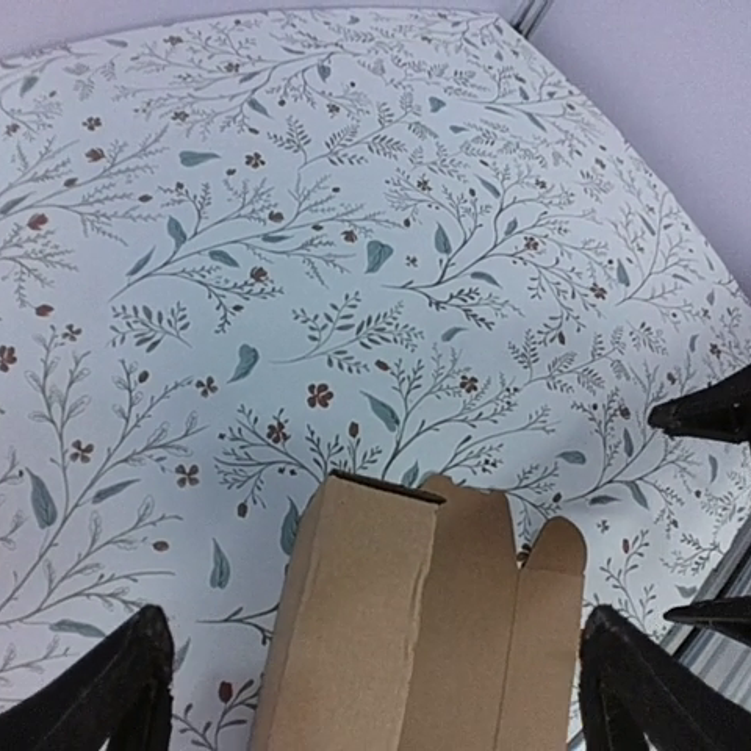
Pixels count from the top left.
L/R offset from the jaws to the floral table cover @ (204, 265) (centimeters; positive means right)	-11.5
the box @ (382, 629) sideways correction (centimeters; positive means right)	0.2
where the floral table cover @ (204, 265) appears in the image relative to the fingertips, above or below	above
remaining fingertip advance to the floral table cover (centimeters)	27.3
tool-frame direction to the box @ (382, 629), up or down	down
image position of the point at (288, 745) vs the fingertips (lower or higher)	lower
